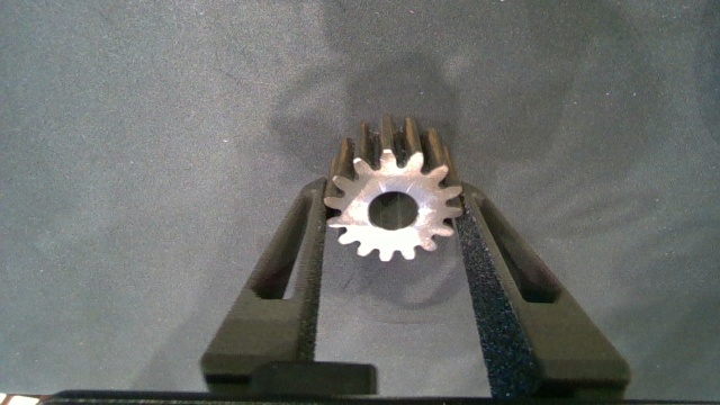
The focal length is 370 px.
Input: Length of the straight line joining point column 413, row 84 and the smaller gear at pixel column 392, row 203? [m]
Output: I'd say 0.04 meters.
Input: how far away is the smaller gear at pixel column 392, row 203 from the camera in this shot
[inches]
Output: Estimated at 5 inches.
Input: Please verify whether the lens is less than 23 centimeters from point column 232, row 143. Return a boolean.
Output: true
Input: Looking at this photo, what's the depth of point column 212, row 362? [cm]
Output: 6 centimeters or so.
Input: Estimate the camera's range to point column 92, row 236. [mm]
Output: It's 152 millimeters away.
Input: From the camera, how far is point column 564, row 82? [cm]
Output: It's roughly 11 centimeters from the lens.
